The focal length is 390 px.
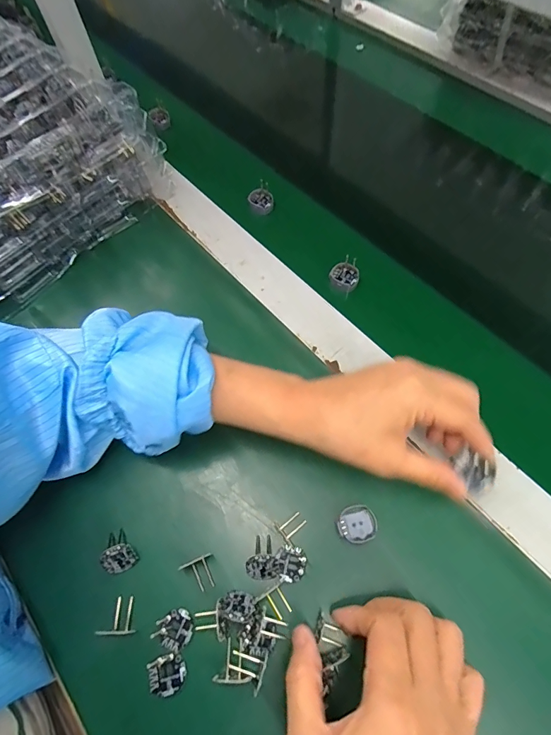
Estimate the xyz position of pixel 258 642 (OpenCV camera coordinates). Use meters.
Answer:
(-0.011, 0.187, 0.268)

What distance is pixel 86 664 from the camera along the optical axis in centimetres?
26.9

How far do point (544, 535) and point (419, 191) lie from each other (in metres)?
0.658

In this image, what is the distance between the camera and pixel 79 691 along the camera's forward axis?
0.261m

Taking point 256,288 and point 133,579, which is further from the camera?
point 256,288

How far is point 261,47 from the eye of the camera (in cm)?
84.0

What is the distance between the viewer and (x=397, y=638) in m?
0.224

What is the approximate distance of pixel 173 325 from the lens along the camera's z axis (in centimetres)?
29.7

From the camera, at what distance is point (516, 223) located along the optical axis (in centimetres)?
64.8

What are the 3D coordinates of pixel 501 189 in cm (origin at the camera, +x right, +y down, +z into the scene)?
(36.7, -29.0, 64.1)

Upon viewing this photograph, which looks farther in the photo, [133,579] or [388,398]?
[133,579]

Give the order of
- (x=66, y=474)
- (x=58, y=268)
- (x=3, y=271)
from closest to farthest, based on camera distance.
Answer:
1. (x=66, y=474)
2. (x=3, y=271)
3. (x=58, y=268)

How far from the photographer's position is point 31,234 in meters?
0.377

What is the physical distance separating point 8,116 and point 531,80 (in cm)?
62.8

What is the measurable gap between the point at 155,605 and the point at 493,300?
717mm

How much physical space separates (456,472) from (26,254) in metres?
0.425

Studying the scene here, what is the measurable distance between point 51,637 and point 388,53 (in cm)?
83.9

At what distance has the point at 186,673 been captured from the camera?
0.262 m

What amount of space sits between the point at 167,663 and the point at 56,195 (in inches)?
15.80

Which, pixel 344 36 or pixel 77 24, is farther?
pixel 344 36

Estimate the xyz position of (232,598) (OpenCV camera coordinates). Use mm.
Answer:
(-30, 161, 276)

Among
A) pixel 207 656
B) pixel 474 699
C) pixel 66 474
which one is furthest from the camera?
pixel 66 474

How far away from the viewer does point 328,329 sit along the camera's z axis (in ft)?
1.180
